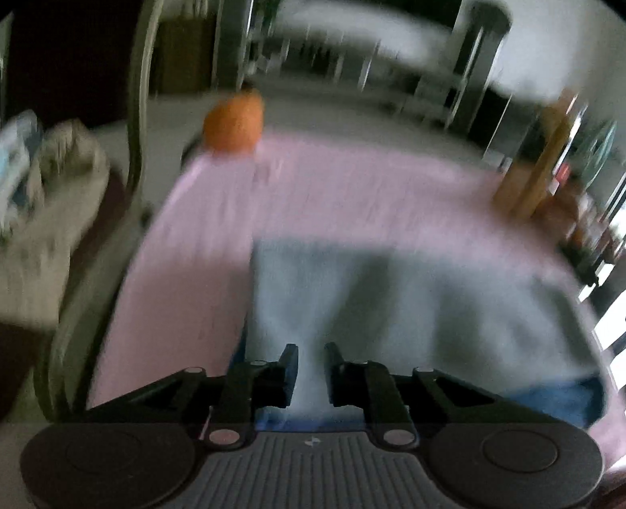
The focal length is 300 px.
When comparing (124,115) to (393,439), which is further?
(124,115)

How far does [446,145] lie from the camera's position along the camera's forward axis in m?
1.931

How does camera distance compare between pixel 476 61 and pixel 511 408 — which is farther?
pixel 476 61

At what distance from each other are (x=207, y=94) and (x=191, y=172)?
6.437 feet

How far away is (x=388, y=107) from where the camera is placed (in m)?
2.136

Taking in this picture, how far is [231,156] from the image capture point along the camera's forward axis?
0.437 meters

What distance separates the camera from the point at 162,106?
1675 millimetres

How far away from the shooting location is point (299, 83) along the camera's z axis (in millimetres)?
2011

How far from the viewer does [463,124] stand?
2.028 m

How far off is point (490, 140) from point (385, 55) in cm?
100.4

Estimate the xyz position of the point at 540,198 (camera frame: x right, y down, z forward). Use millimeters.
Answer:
(423, -115, 433)

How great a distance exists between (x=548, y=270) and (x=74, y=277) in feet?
2.216

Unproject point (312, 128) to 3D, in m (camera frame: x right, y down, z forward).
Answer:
(-0.004, -0.736, 1.633)

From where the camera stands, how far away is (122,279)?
0.260m

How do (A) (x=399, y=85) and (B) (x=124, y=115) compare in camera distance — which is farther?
(A) (x=399, y=85)

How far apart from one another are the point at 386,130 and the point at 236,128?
1706 millimetres

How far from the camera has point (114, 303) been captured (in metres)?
0.236

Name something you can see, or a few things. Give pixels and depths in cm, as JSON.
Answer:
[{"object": "pink cloth-covered table", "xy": [214, 237], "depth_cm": 31.6}, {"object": "orange ball", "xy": [232, 124], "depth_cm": 39.1}, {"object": "wooden stand", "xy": [539, 172], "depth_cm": 40.3}]
